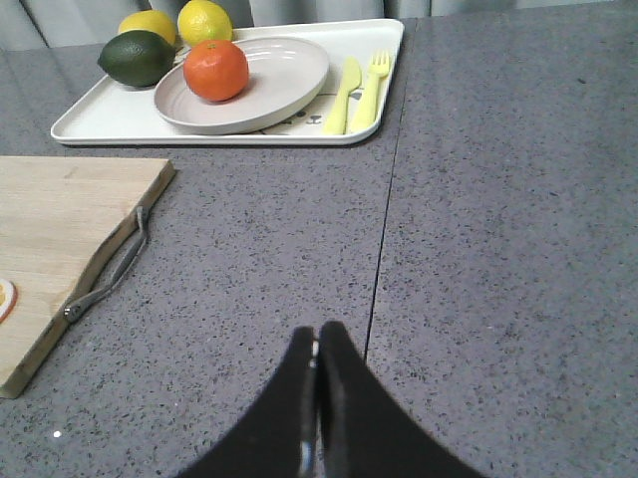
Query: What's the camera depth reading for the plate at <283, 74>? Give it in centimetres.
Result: The depth is 59.5 centimetres.
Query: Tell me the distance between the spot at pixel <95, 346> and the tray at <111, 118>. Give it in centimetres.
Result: Looks like 33.0 centimetres.
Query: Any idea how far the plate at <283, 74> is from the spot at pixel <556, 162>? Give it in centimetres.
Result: They're about 33.1 centimetres apart.
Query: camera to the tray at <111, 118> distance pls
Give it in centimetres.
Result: 58.0 centimetres, roughly.
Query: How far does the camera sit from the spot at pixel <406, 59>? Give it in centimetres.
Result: Its depth is about 57.9 centimetres.
